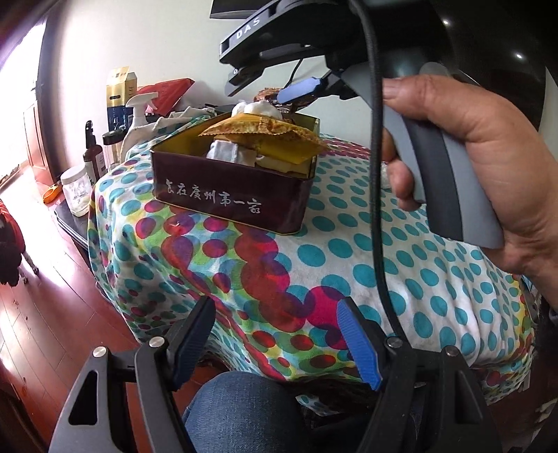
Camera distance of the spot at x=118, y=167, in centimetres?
Depth: 23.6 centimetres.
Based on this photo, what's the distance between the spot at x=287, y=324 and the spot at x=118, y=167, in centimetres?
approx 30.1 centimetres
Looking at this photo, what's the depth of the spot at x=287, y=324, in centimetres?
The depth is 14.7 centimetres.
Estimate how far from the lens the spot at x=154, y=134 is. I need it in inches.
Approximately 14.6 inches.
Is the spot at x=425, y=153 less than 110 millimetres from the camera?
Yes
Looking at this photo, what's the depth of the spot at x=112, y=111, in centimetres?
About 37.5 centimetres from the camera.
